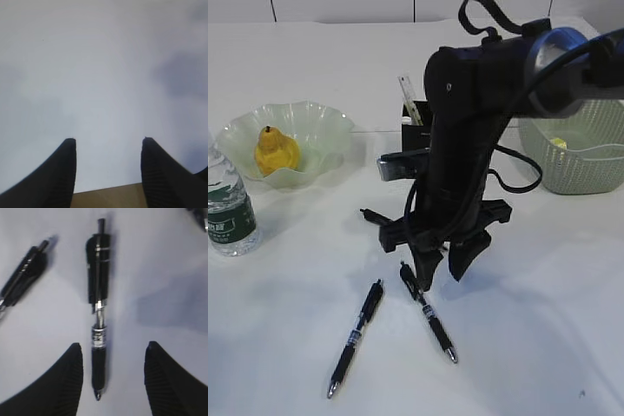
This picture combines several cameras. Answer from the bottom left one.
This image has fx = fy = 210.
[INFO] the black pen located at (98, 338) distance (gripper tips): 4.0cm
